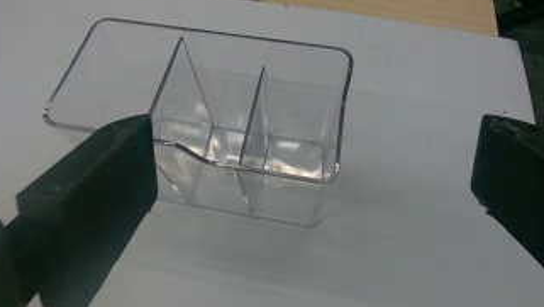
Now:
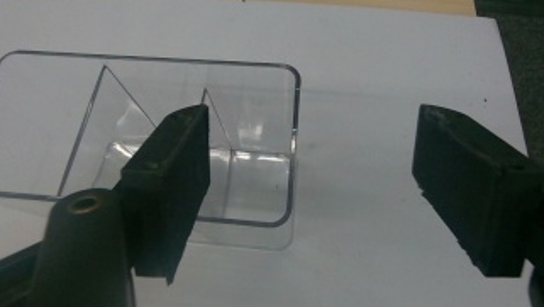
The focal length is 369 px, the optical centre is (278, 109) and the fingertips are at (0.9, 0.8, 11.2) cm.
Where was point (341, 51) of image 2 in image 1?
[374, 58]
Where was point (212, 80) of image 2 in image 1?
[270, 62]
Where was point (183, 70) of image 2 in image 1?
[248, 48]
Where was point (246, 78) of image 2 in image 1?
[303, 61]
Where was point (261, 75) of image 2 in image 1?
[318, 58]
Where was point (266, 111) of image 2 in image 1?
[313, 96]
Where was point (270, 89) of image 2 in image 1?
[322, 73]
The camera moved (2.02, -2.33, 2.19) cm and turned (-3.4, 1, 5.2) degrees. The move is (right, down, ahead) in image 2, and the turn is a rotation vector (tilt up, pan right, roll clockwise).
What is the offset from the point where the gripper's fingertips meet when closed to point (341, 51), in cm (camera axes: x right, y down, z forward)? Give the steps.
In image 1: (374, 58)
Lens distortion: small
Corrected for the turn = (374, 58) rotated by (3.4, -1, -5.2) degrees = (362, 27)
Parallax in y = 27 - 51 = -24 px
Pixels from centre = 27 - 109 = -82 px
Depth = (focal length * move down - pixels from centre * move ahead) / parallax = (369 * (-2.33) - (-82) * 2.19) / (-24) = (-859.77 - (-179.58)) / (-24) = -680.19 / (-24) = 28.3 cm
Right of the camera = (x - centre x) * depth / focal length = (341 - 278) * 28.3 / 369 = 4.8 cm
Down from the camera = (y - centre y) * depth / focal length = (51 - 109) * 28.3 / 369 = -4.4 cm
Offset = (right, down, depth) - fingertips = (4.8, -4.4, 28.3) - (0.9, 0.8, 11.2) = (3.9, -5.2, 17.1) cm
Between the fingers? no
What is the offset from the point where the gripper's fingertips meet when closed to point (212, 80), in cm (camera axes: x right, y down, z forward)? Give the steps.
In image 1: (270, 62)
Lens distortion: small
Corrected for the turn = (270, 62) rotated by (3.4, -1, -5.2) degrees = (258, 41)
Parallax in x = 258 - 212 = 46 px
Pixels from centre = 258 - 278 = -20 px
Depth = (focal length * move right - pixels from centre * move ahead) / parallax = (369 * 2.02 - (-20) * 2.19) / 46 = (745.38 - (-43.8)) / 46 = 789.18 / 46 = 17.2 cm
Right of the camera = (x - centre x) * depth / focal length = (212 - 278) * 17.2 / 369 = -3.1 cm
Down from the camera = (y - centre y) * depth / focal length = (80 - 109) * 17.2 / 369 = -1.4 cm
Offset = (right, down, depth) - fingertips = (-3.1, -1.4, 17.2) - (0.9, 0.8, 11.2) = (-4.0, -2.2, 6.0) cm
Between the fingers? no
